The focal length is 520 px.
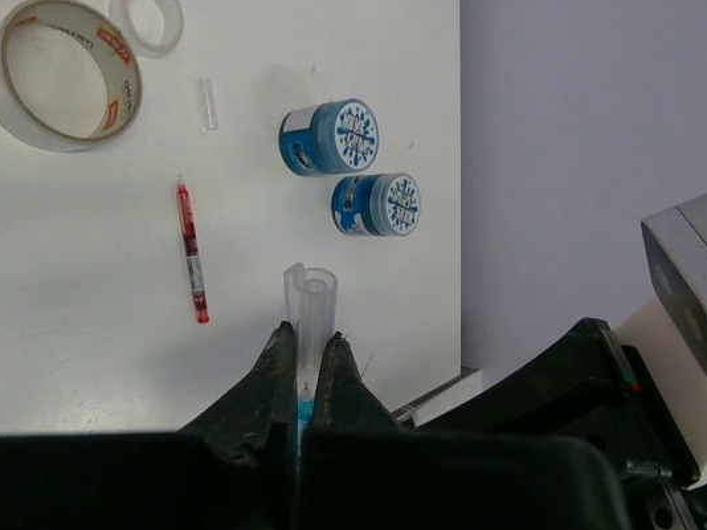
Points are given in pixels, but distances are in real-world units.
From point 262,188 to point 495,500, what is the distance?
46.5 centimetres

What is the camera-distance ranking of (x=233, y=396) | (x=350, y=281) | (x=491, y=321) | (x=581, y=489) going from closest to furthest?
(x=581, y=489)
(x=233, y=396)
(x=350, y=281)
(x=491, y=321)

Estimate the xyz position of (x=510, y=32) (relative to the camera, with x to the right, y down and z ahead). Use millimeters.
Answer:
(214, -316, 727)

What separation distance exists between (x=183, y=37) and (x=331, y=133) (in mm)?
138

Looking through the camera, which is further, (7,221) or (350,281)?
(350,281)

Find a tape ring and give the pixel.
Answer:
[57,54]

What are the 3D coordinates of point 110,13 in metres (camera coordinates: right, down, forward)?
(-0.170, -0.175, 0.363)

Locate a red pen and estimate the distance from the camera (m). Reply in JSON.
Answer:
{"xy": [191, 252], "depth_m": 0.419}

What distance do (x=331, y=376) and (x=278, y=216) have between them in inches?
15.84

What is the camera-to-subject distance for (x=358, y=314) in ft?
1.95

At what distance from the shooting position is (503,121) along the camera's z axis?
74.9 cm

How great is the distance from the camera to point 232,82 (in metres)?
0.45

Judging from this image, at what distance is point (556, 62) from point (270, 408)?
726 mm

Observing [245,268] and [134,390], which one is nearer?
[134,390]

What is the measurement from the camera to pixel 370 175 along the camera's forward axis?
1.776ft

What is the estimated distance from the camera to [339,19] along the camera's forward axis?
21.38 inches

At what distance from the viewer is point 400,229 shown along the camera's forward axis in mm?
528

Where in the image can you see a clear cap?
[310,305]

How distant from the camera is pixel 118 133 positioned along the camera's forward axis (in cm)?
33.2

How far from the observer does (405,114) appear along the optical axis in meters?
0.64
